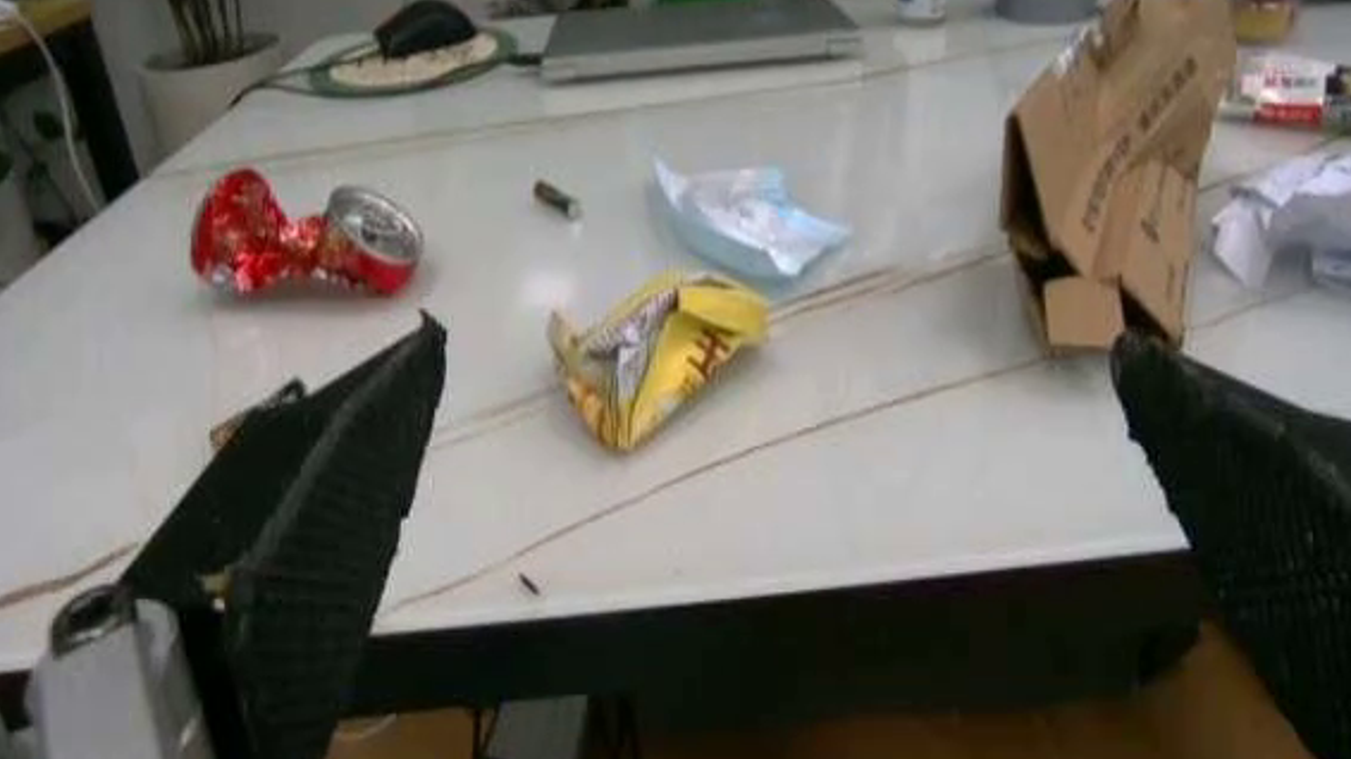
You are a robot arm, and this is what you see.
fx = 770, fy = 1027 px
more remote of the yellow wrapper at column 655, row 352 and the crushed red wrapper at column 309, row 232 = crushed red wrapper
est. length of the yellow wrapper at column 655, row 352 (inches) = 3.8
